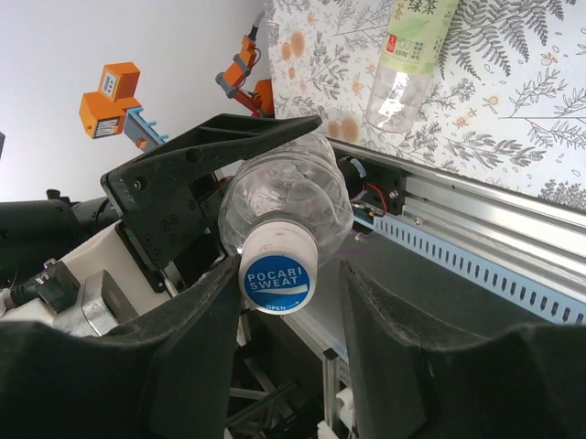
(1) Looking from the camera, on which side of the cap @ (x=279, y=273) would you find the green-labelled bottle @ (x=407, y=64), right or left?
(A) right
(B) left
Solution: (A) right
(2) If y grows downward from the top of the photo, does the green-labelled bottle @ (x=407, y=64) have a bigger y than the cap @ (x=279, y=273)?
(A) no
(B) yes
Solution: (A) no
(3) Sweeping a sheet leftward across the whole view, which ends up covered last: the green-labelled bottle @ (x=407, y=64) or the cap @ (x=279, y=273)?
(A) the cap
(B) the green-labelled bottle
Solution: (A) the cap
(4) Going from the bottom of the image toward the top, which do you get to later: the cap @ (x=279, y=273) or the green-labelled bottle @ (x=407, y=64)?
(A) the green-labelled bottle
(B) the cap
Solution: (A) the green-labelled bottle
